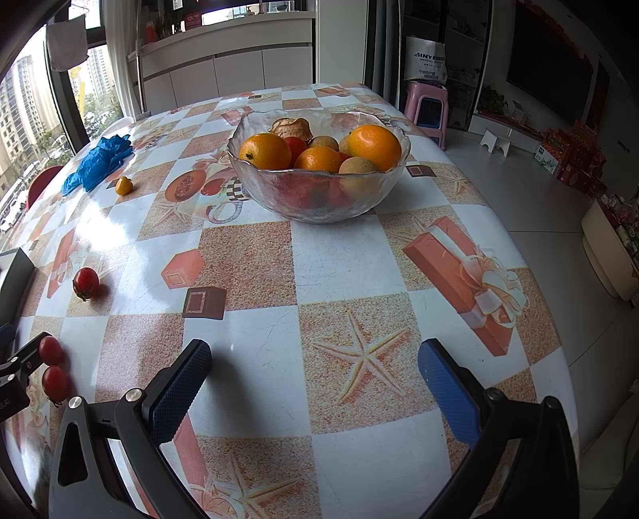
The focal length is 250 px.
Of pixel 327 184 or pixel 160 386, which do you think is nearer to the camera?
pixel 160 386

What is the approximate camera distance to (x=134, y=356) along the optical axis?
10.6 cm

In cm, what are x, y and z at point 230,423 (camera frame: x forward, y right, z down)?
(9.2, -3.7, 6.8)

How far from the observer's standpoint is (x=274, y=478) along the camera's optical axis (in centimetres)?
7.7

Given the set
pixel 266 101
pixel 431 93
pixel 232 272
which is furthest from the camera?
pixel 431 93

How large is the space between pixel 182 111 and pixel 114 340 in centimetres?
48.4

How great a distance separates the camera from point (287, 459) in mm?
83

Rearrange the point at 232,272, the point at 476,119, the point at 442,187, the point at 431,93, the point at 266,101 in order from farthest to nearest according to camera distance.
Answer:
1. the point at 476,119
2. the point at 431,93
3. the point at 266,101
4. the point at 442,187
5. the point at 232,272

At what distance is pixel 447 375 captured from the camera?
0.076m

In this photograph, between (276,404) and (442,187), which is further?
(442,187)

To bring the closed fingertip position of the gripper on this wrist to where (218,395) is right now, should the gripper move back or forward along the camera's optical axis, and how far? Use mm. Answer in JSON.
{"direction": "back", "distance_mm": 30}

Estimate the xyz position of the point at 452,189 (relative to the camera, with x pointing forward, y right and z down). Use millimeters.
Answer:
(181, 121, -73)

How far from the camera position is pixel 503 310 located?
116mm

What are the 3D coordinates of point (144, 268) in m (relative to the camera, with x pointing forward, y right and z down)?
(0.142, -0.117, -0.003)

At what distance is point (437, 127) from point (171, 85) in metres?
1.721

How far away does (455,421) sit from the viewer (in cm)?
6.3

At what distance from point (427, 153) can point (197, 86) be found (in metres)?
1.520

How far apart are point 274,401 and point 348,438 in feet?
0.124

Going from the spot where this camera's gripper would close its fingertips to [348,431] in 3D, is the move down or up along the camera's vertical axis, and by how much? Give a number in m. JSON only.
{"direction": "down", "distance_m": 0.033}

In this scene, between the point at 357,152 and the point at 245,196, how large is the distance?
9.2 centimetres

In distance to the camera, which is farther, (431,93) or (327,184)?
(431,93)

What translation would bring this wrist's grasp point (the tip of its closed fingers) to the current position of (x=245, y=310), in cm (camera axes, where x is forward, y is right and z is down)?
(-0.4, -3.7, -1.7)

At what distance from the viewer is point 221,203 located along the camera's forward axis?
0.178 meters

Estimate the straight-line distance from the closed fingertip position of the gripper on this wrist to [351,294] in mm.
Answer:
31

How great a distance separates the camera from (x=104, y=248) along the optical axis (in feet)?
0.507

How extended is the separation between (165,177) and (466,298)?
0.937 ft

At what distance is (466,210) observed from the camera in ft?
0.542
